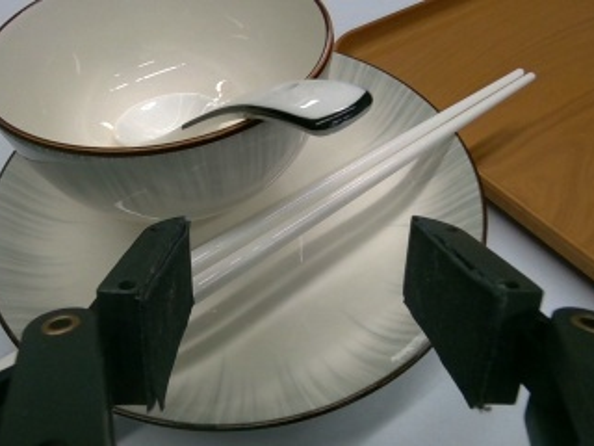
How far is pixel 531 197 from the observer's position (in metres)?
0.184

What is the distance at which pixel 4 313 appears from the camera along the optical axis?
113mm

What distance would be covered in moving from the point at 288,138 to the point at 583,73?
210 mm

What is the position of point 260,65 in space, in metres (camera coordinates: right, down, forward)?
(-0.015, -0.066, 0.168)

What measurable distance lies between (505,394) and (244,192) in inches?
3.32

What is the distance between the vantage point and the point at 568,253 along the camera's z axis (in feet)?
0.527

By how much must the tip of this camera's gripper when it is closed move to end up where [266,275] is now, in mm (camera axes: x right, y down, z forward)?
(-10, 13, 39)

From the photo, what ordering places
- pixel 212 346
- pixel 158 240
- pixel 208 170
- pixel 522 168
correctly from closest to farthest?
pixel 158 240
pixel 208 170
pixel 212 346
pixel 522 168

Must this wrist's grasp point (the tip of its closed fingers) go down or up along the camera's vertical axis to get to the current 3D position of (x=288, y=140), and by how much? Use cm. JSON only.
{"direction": "up", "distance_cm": 3.2}

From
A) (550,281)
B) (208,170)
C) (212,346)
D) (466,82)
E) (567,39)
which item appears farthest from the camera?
(567,39)

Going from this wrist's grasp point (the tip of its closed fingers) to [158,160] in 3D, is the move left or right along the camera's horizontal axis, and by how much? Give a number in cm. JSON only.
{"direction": "left", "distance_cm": 3.3}

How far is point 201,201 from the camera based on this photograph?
119 millimetres

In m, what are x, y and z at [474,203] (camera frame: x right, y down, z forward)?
(0.061, -0.007, 0.147)

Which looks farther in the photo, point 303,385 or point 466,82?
point 466,82

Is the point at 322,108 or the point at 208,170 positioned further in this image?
the point at 208,170

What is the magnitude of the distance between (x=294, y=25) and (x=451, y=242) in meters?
0.107

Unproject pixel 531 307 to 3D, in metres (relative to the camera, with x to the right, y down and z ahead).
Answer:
(0.038, 0.014, 0.069)

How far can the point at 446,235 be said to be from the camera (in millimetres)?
88

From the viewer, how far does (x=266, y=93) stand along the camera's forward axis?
96 millimetres

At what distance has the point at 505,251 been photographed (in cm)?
17.0

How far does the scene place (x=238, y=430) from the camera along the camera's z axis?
99mm

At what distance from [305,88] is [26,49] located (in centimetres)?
11.2

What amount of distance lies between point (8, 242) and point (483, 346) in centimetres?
14.9

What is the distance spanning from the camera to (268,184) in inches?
5.26

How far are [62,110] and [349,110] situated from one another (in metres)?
0.119

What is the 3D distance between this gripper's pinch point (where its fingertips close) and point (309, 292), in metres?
0.040

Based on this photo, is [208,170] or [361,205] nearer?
[208,170]
